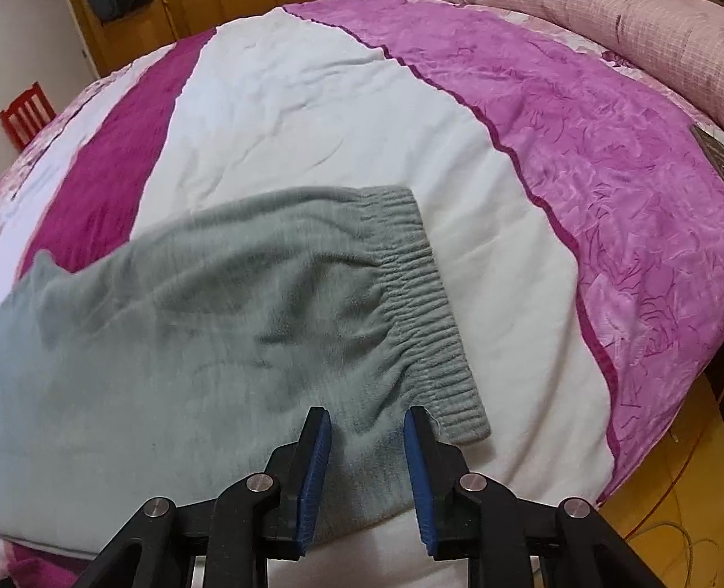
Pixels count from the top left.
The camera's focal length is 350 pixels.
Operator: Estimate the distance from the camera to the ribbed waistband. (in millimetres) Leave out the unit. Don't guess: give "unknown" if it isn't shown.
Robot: 134
